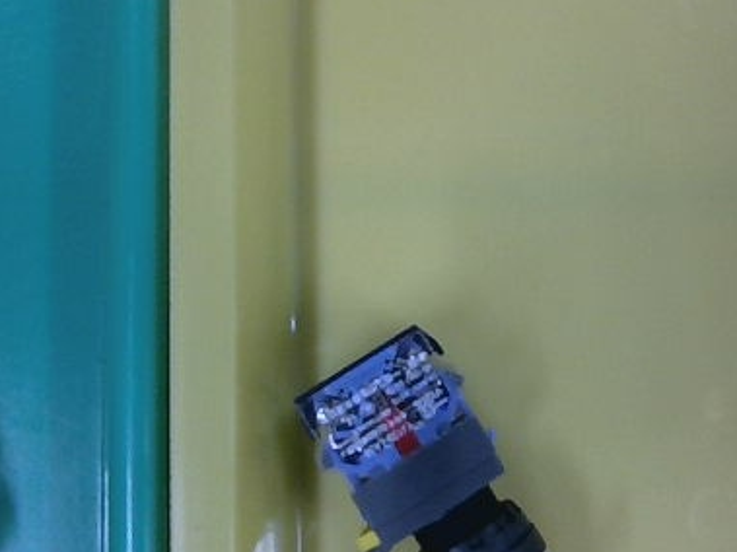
Estimate the distance between the camera and the spot at pixel (x=691, y=189). Report lengths in centimetres. A rough figure will do. Write numbers in words.
Twenty-three centimetres.
Judging from the image, how far is the spot at pixel (x=691, y=189) from the spot at pixel (x=730, y=290), in centimetres? A rough figure will do. Write numbers in words.
Three centimetres.
Work out how far the spot at pixel (x=144, y=325) is from the spot at pixel (x=597, y=535). Report lengths in centimetres. A rough figure will do. Write numbers in words.
Twelve centimetres.
Does the spot at pixel (x=160, y=551) fall at a range of less than 30 centimetres from the camera?
Yes.
Less than 32 centimetres from the camera: is that where the spot at pixel (x=140, y=481) is?
Yes.
